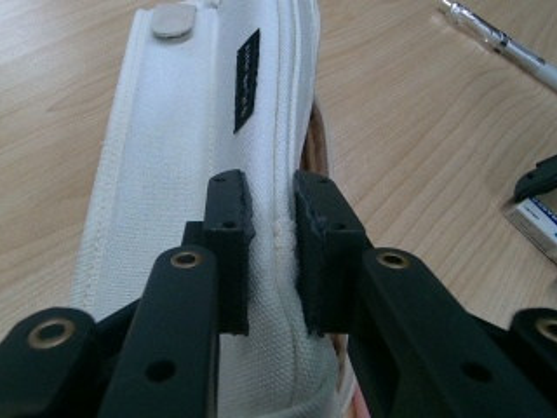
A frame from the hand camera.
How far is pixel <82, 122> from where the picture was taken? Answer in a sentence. Pixel <82, 122> lies at roughly 20.3 cm from the camera.
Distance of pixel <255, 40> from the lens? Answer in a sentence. The camera's distance to pixel <255, 40> comes out to 16.1 cm.
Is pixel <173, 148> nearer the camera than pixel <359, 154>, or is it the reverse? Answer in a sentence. Depth-wise, of pixel <173, 148> and pixel <359, 154>, the nearer is pixel <173, 148>.
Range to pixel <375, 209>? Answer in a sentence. Pixel <375, 209> sits 21.9 cm from the camera.
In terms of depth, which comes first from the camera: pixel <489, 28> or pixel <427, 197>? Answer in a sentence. Comparing how far pixel <489, 28> and pixel <427, 197> are from the camera, the nearer is pixel <427, 197>.
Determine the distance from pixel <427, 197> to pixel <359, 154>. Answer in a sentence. Measured point to point, pixel <427, 197> and pixel <359, 154> are 4.7 cm apart.
